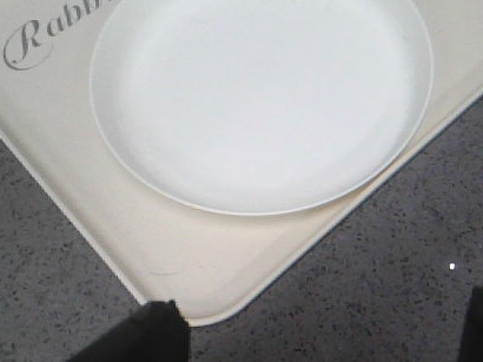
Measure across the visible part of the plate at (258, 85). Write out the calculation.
True size ≈ 18.3 cm
Edges: (90, 86), (430, 86)
Size in pixels = 430 - 90 = 340 px
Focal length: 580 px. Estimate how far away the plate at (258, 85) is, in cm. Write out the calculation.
Depth = focal length × true size / size in pixels = 580 × 18.3 / 340 = 31.2 cm
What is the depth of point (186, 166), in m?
0.309
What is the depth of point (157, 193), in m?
0.305
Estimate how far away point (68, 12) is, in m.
0.358
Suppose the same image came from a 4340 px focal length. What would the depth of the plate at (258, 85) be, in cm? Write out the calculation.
Depth = focal length × true size / size in pixels = 4340 × 18.3 / 340 = 233.6 cm
